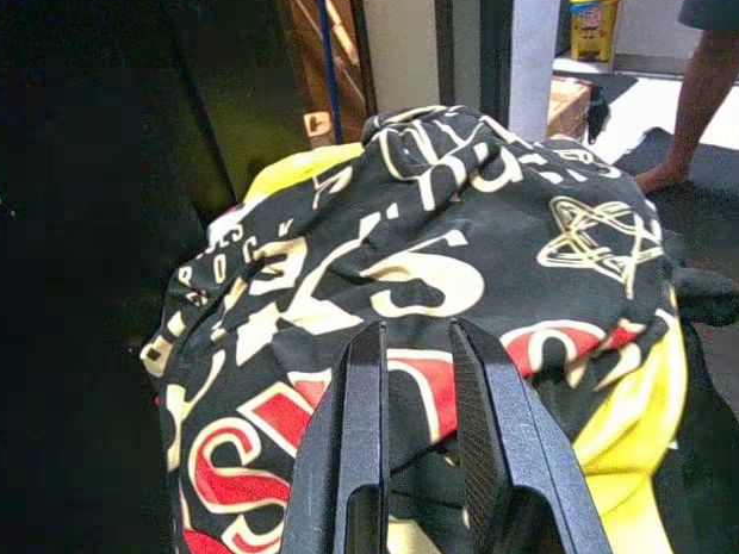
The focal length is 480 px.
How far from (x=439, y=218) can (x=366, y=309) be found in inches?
2.25

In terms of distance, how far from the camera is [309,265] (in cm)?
24.0

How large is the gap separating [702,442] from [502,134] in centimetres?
18.7

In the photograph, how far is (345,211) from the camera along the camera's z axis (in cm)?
24.6

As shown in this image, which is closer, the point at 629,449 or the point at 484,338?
the point at 484,338

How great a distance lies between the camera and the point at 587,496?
0.07 m

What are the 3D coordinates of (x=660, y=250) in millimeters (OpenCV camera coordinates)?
(134, -12, 223)

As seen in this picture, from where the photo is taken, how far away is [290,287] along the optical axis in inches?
9.39

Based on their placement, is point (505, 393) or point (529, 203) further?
point (529, 203)

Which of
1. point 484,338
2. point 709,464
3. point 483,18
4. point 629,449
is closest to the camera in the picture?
point 484,338

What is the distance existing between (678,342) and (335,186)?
177 mm

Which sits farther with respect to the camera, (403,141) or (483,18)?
(483,18)

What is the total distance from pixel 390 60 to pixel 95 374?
88.3 cm

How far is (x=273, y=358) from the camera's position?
0.683ft

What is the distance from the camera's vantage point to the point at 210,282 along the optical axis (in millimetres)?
339

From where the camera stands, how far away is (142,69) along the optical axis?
30.9 centimetres

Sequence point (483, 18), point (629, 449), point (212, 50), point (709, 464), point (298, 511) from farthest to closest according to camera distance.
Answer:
point (483, 18) > point (212, 50) > point (709, 464) > point (629, 449) > point (298, 511)

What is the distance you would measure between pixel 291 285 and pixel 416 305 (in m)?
0.07

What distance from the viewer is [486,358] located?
0.09 metres

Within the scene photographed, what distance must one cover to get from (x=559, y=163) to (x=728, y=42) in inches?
45.57

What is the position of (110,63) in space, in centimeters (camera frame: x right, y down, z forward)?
(-15.8, -13.0, 29.3)

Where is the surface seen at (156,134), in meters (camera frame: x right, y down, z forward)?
(-0.144, -0.097, 0.327)

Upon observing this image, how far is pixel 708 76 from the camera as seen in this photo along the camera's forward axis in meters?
1.11
